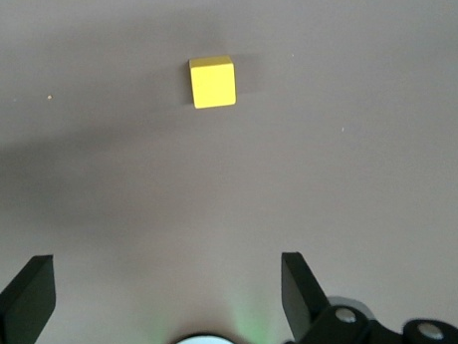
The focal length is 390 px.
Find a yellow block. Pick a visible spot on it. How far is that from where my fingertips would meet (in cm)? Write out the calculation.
Where the fingertips would meet: pixel (168, 260), depth ≈ 16.4 cm
Yellow block: pixel (212, 73), depth ≈ 44.4 cm
Forward = object depth - fingertip depth = 44.4 - 16.4 = 28.0 cm
Right of the fingertips ≈ 3.3 cm
Down from the fingertips ≈ -11.4 cm
Distance = √(forward² + right² + down²) = √(28.0² + 3.3² + (-11.4)²) = 30.4 cm
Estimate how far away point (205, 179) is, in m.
0.54
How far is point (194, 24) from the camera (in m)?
0.46
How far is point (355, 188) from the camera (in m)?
0.56
